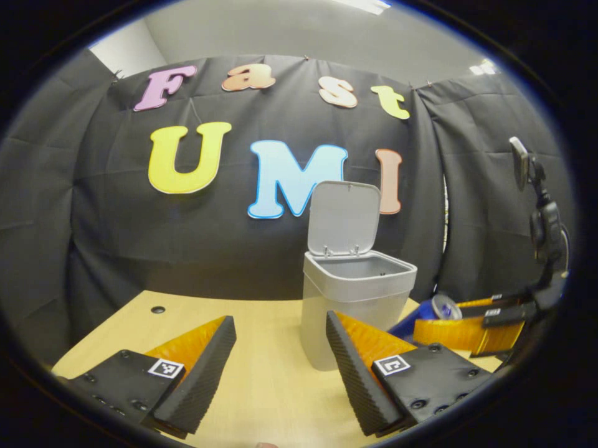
Input: What's farther from the viewpoint: pixel <288, 125> or pixel <212, 328>?
Output: Pixel <288, 125>
Input: How far are pixel <241, 104> and pixel <278, 325> from each other? Give it in m. A rough figure will do.
Output: 1.00 m
Input: What distance is there between pixel <251, 144> and pixel <212, 328>? Give it in m. A rough figure will do.
Output: 0.75 m
Input: I want to know how far pixel <134, 237> is from pixel <288, 125>. Give it in m. A rough figure will do.
Output: 0.83 m
Input: Give me the depth of pixel <153, 99>. Give it in m. A rough figure will do.
Output: 0.57 m
Input: Please report the distance between the lens and pixel <241, 104>. Give it in m. A rough figure will do.
Output: 0.68 m
Input: Tell me how far into the scene pixel <251, 144> sits, measured from the camera. Give it in m. A rough figure will do.
Output: 0.71 m
